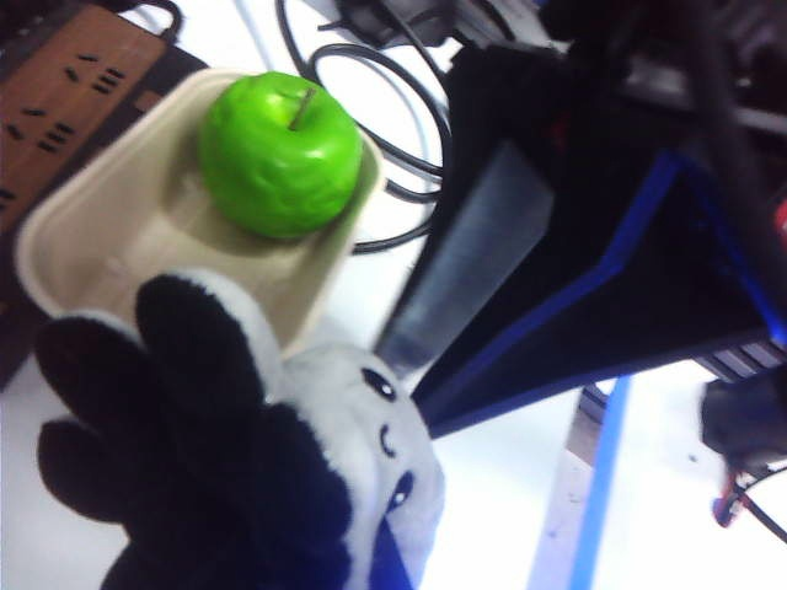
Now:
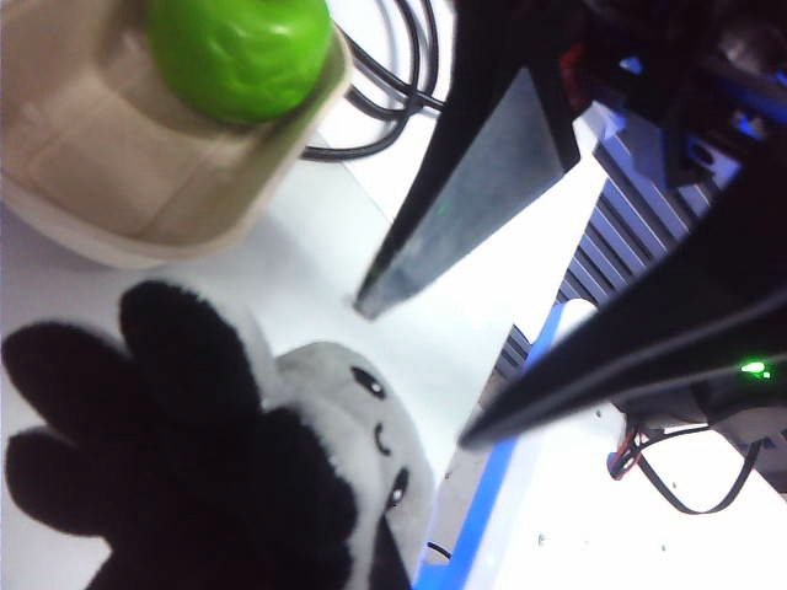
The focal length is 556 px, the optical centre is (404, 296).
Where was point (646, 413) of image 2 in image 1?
[745, 451]
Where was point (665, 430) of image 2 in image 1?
[770, 466]
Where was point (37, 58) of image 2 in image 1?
[113, 218]
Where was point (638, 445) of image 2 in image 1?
[742, 486]
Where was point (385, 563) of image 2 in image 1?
on the gripper
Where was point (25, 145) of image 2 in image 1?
[111, 294]
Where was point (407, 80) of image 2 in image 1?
[439, 164]
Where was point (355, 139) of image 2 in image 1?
[400, 227]
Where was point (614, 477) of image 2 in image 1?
[722, 525]
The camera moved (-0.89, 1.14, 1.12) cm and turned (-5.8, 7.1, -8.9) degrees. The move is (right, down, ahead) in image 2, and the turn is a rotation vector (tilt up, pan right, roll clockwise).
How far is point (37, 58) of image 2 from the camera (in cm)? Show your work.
In image 1: (113, 218)
Lens distortion: small
Without the rotation = (113, 218) rotated by (5.8, -7.1, 8.9) degrees = (32, 96)
Disparity in y = 96 - 58 = 38 px
Pixels from centre = 96 - 296 = -200 px
Depth = (focal length · move down - pixels from centre · move ahead) / disparity = (556 · 1.14 - (-200) · 1.12) / 38 = (633.84 - (-224)) / 38 = 857.84 / 38 = 22.6 cm
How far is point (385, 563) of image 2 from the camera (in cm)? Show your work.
In image 1: it moves with the camera, so can't triangulate
Depth ≈ 8.1 cm
